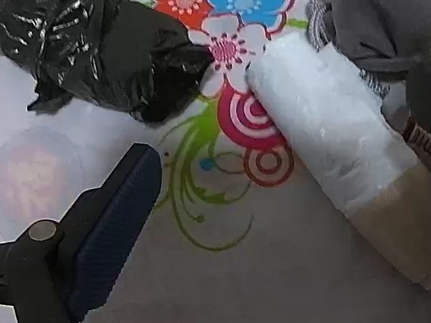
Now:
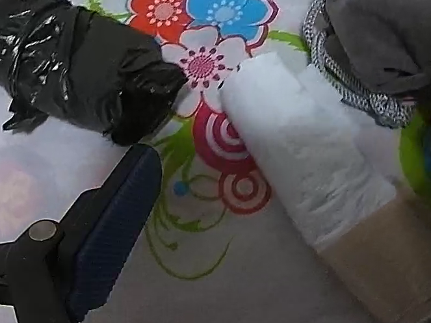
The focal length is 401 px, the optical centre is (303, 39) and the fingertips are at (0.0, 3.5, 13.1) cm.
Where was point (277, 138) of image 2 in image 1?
[303, 112]
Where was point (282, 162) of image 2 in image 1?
[308, 134]
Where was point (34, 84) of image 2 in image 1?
[62, 65]
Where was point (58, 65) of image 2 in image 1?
[87, 46]
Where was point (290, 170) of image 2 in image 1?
[316, 141]
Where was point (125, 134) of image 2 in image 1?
[152, 113]
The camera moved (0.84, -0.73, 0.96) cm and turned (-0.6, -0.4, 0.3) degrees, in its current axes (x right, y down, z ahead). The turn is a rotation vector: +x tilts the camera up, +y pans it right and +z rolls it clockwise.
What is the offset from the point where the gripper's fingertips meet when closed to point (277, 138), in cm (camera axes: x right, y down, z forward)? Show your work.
In image 1: (303, 112)
Lens distortion: small
Without the rotation = (303, 112) rotated by (0.6, 0.4, -0.3) degrees = (306, 108)
Parallax in y = 108 − 138 = -30 px
Pixels from centre = 108 − 39 = 69 px
Depth = (focal length × move down − pixels from centre × move ahead) ÷ parallax = (401 × (-0.73) − 69 × 0.96) ÷ (-30) = (-292.73 − 66.24) ÷ (-30) = -358.97 ÷ (-30) = 12.0 cm
Right of the camera = (x − centre x) × depth ÷ focal length = (277 − 303) × 12.0 ÷ 401 = -0.8 cm
Down from the camera = (y − centre y) × depth ÷ focal length = (138 − 39) × 12.0 ÷ 401 = 3.0 cm
From the fingertips = (right, down, depth) − fingertips = (-0.8, 3.0, 12.0) − (0.0, 3.5, 13.1) = (-0.8, -0.5, -1.1) cm
Between the fingers? yes
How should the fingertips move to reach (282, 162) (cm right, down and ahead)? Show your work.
In image 1: (308, 134)
Lens distortion: too large to triangulate
Depth ≈ 11.4 cm
Right of the camera = (x − centre x) × depth ÷ focal length = (282 − 303) × 11.4 ÷ 401 = -0.6 cm
Down from the camera = (y − centre y) × depth ÷ focal length = (162 − 39) × 11.4 ÷ 401 = 3.5 cm
From the fingertips = (right, down, depth) − fingertips = (-0.6, 3.5, 11.4) − (0.0, 3.5, 13.1) = (-0.6, 0.0, -1.7) cm
Between the fingers? yes
